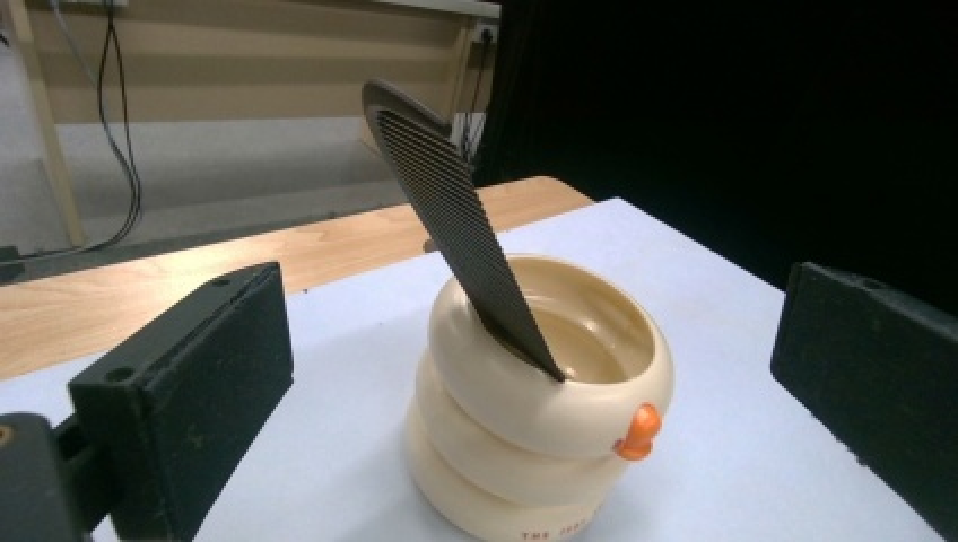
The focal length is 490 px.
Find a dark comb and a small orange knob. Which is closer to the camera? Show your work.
Dark comb: at (457, 226), depth ≈ 13.1 cm
Small orange knob: at (640, 432), depth ≈ 17.1 cm
Depths: 13.1 < 17.1
Closer: dark comb
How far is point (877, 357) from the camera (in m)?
0.075
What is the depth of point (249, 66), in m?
1.328
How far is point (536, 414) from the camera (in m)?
0.168
